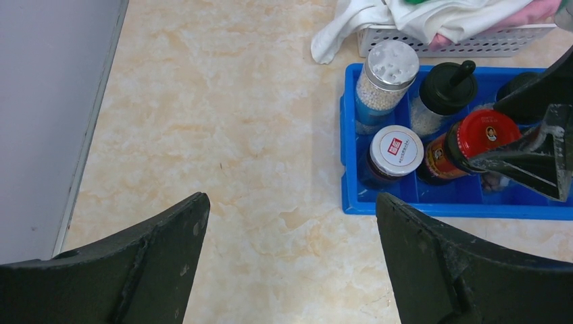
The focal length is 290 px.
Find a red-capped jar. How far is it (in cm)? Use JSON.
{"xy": [486, 131], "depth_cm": 30.3}
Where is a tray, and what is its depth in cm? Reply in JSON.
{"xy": [458, 195], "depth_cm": 41.0}
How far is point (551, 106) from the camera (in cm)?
19.2
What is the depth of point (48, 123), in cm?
43.8
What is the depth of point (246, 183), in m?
0.437
